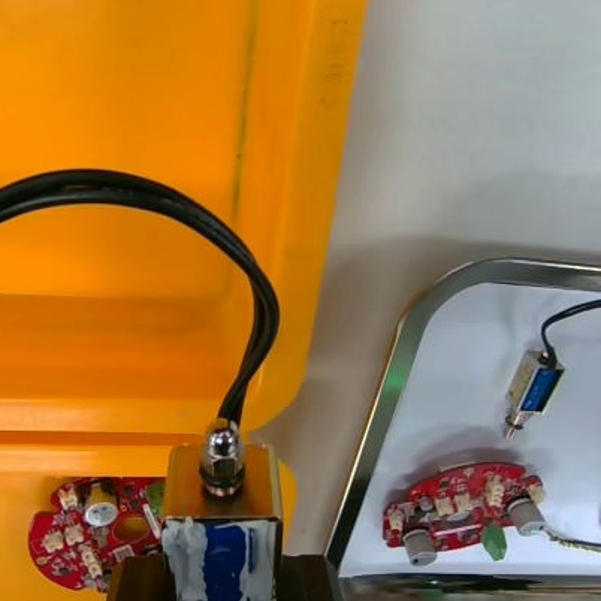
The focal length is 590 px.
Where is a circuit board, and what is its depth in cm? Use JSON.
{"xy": [455, 509], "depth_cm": 32.8}
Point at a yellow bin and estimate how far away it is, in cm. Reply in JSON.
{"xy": [216, 20], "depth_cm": 21.0}
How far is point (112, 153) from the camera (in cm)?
23.0
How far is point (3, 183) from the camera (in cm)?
23.2
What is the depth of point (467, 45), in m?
0.22
